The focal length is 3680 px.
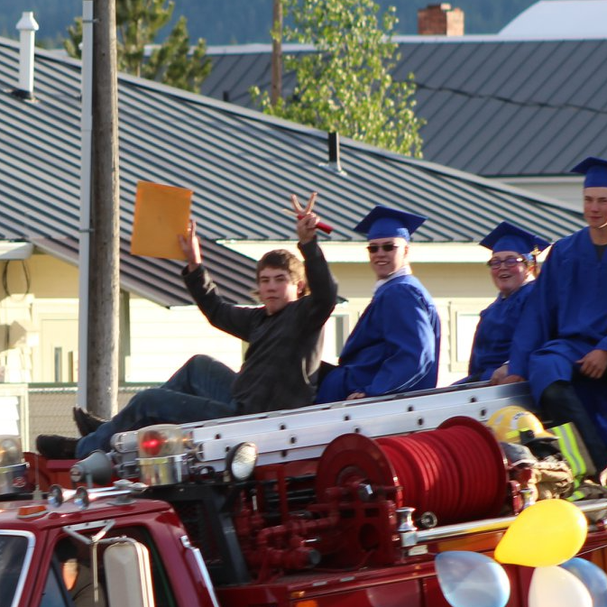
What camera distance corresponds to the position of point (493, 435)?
15.0m

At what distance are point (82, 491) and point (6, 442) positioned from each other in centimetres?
185

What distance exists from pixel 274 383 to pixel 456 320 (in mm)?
28015

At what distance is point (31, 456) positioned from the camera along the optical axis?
16.3 metres

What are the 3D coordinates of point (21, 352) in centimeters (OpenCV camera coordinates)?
(-290, 50, 3790)

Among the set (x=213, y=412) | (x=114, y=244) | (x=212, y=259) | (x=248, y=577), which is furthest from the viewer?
(x=212, y=259)

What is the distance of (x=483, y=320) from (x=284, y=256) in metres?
2.36

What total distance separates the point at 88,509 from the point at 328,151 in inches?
1302

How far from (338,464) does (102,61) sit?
12.0 m

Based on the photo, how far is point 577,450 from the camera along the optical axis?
53.9 feet

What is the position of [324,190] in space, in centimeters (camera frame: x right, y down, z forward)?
(25, -135, 4426)

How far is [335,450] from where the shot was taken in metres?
14.5

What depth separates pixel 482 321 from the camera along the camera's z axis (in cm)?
1997

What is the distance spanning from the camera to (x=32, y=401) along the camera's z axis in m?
35.2

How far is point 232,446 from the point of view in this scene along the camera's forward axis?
14.3 metres

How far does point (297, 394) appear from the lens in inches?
686

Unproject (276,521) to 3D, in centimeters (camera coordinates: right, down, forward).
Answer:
(-11, 87, 1460)

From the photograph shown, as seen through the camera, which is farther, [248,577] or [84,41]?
[84,41]

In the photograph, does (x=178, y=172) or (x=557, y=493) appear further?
(x=178, y=172)

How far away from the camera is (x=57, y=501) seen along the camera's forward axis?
539 inches

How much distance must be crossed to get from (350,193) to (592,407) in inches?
1082

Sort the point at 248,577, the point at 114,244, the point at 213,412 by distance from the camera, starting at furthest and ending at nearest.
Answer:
the point at 114,244, the point at 213,412, the point at 248,577

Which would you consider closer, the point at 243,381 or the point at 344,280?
the point at 243,381
